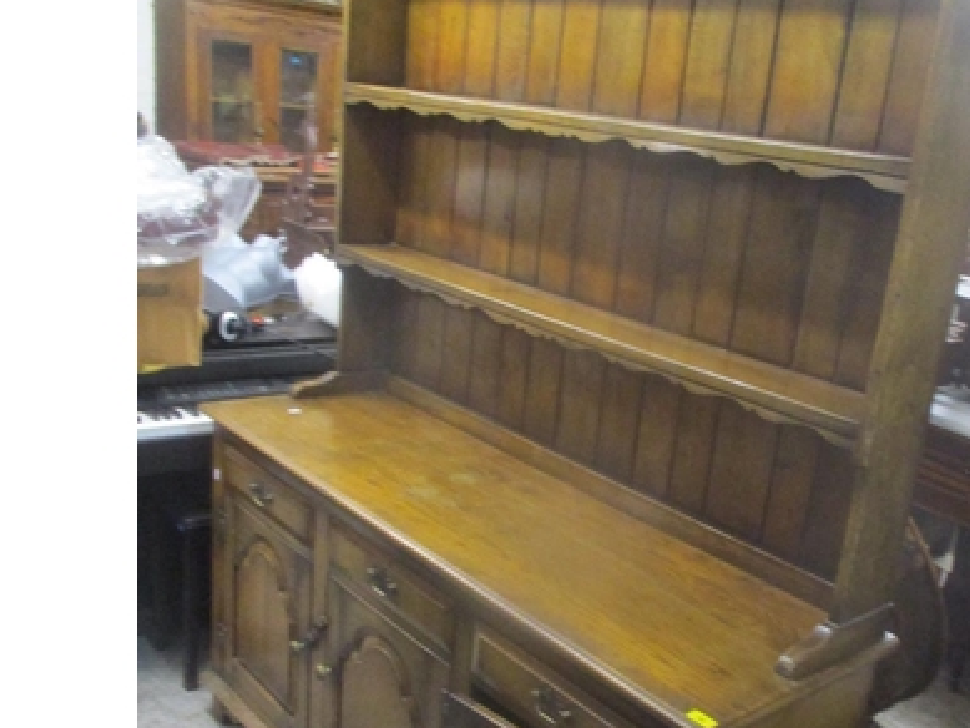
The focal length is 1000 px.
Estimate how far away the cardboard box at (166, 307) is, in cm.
258.6
